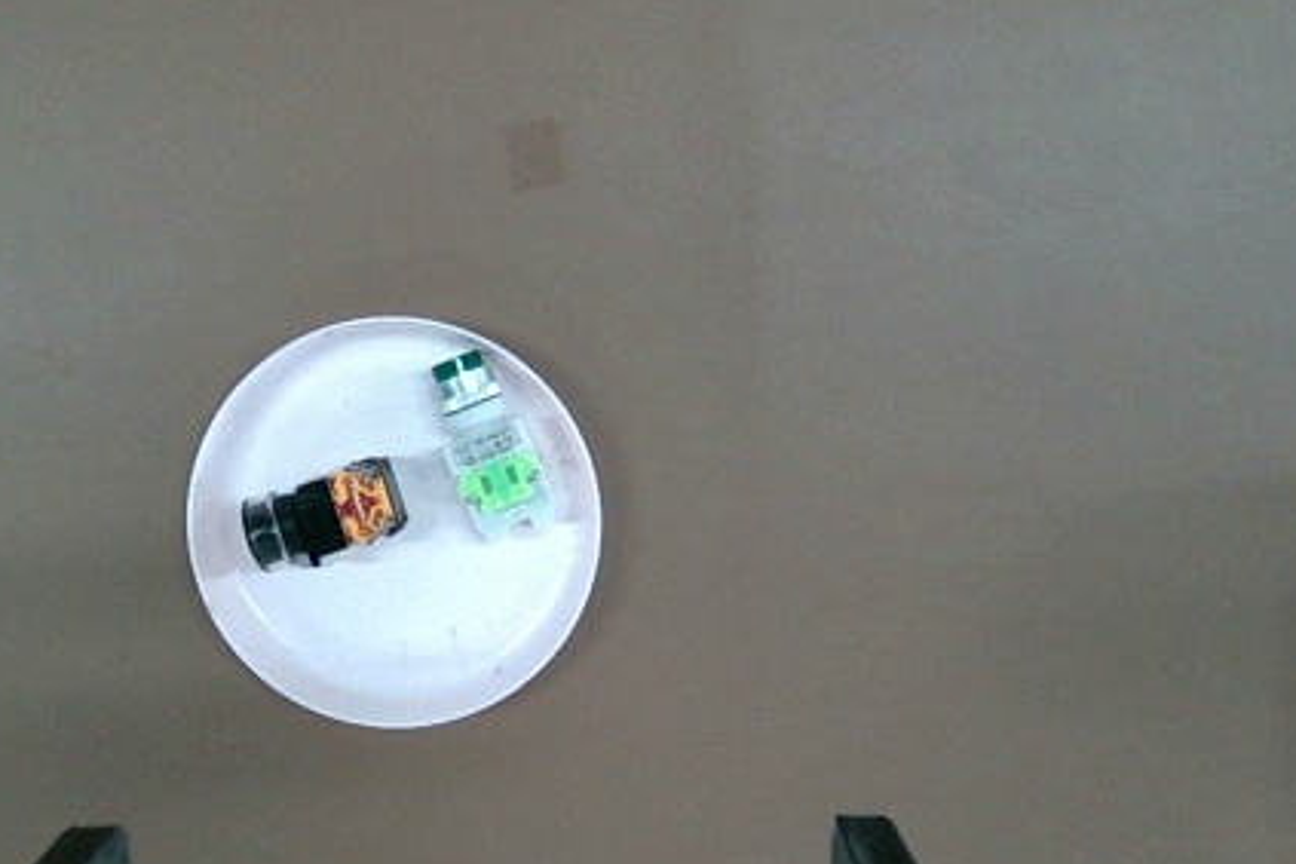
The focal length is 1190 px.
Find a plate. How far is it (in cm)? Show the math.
Pixel: (415, 629)
Edges: (188, 522), (598, 522)
Span in pixels = 598 - 188 = 410 px
Actual span ≈ 18.5 cm
Distance = focal length · actual span / span in pixels = 1190 · 18.5 / 410 = 53.7 cm
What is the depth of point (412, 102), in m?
0.53
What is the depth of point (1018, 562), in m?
0.54
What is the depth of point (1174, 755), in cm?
54.5
